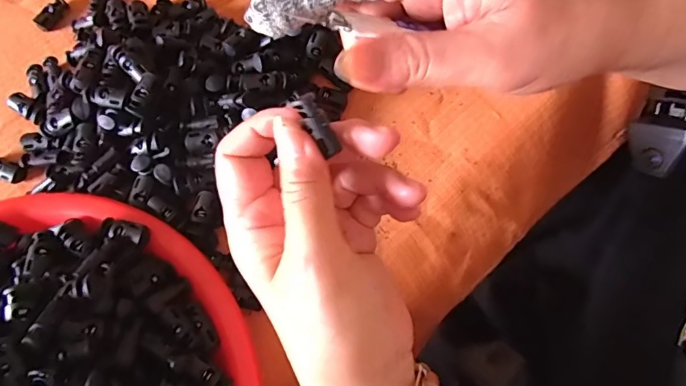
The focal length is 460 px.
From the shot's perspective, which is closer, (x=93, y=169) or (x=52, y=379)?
(x=52, y=379)

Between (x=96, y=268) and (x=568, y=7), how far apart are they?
9.69 inches

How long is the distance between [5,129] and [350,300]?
287 millimetres

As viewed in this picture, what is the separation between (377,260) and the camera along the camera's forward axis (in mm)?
234

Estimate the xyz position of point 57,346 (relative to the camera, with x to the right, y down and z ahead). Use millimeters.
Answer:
(-136, 73, 218)

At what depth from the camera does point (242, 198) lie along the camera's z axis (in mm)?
195

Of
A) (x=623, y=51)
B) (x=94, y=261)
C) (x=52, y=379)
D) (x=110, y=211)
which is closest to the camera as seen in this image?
(x=623, y=51)

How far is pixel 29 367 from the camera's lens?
0.207 meters

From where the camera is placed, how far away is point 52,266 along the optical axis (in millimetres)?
246

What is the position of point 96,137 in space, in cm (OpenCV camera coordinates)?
(-15.7, -3.5, 29.0)

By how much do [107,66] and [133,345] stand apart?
0.176 meters

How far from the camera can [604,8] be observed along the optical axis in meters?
0.167

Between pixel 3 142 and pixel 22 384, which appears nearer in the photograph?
pixel 22 384

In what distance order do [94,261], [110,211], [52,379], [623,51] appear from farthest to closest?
1. [110,211]
2. [94,261]
3. [52,379]
4. [623,51]

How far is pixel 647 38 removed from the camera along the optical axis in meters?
0.179

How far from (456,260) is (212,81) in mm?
194

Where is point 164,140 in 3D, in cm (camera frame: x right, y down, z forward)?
(-11.2, -3.3, 28.7)

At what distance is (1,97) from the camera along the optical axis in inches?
12.73

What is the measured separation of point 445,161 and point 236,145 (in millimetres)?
154

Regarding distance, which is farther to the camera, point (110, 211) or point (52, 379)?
point (110, 211)

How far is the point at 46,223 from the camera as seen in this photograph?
0.275 meters

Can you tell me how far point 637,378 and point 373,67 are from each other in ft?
0.956

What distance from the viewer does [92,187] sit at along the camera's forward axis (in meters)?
0.281
